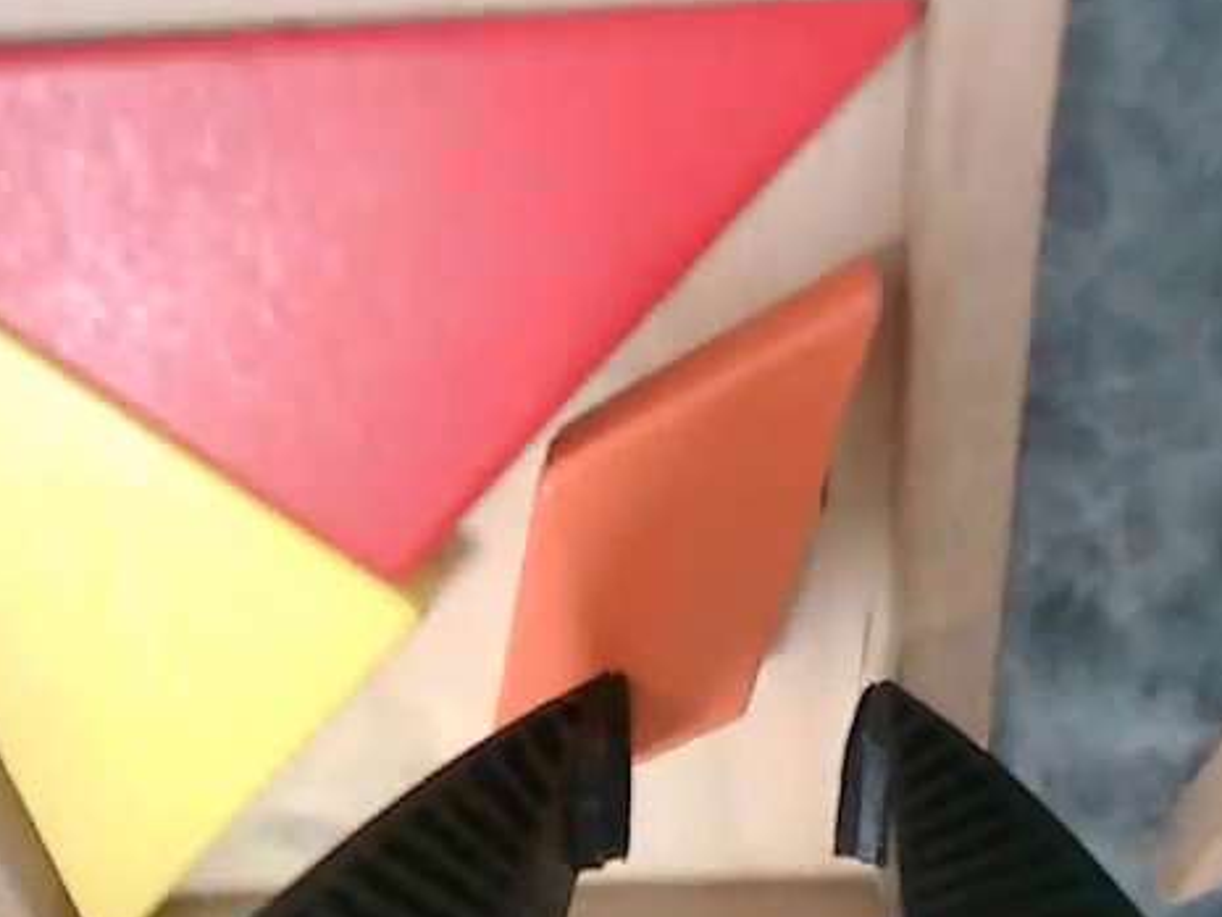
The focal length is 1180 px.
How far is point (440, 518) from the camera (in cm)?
12.0
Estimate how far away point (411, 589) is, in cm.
12.7
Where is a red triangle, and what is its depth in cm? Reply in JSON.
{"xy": [340, 253], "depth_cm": 10.6}
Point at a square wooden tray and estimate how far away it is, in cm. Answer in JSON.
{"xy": [923, 172], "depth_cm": 9.9}
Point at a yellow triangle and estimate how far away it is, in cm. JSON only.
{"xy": [148, 634], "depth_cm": 12.8}
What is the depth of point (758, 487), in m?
0.112
